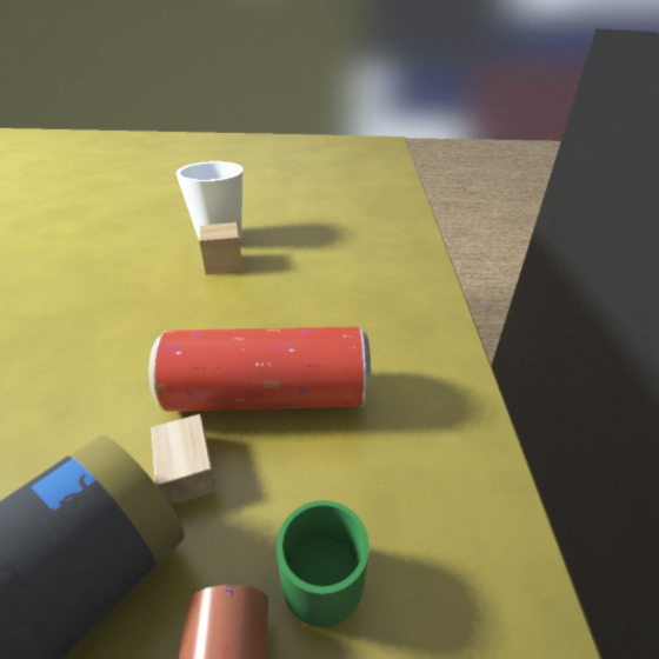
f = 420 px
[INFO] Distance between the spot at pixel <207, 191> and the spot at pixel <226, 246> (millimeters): 67
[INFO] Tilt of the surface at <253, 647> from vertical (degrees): 40
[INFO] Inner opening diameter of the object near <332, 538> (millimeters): 34
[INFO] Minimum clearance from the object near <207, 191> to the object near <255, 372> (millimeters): 206
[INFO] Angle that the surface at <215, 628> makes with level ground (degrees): 3
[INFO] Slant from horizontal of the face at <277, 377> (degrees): 60
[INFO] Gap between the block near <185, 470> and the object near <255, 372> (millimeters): 7
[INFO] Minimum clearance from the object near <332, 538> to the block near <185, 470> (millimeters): 56
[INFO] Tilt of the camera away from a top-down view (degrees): 53
